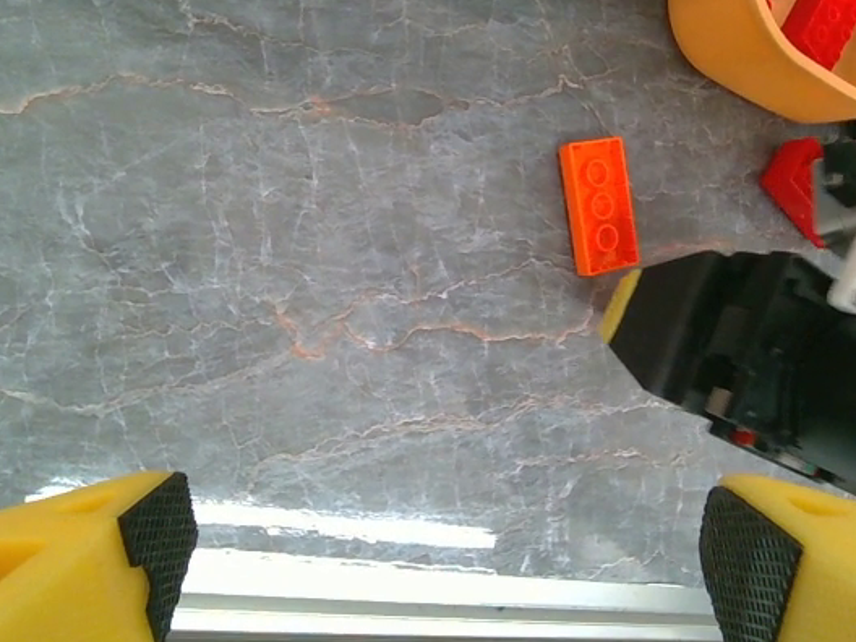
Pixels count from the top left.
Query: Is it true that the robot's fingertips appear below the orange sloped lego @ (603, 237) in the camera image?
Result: yes
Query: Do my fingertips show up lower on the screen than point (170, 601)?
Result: no
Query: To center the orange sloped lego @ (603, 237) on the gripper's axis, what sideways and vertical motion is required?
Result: 7.7 cm right, 5.2 cm down
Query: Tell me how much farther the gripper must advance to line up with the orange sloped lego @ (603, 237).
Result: 22.2 cm
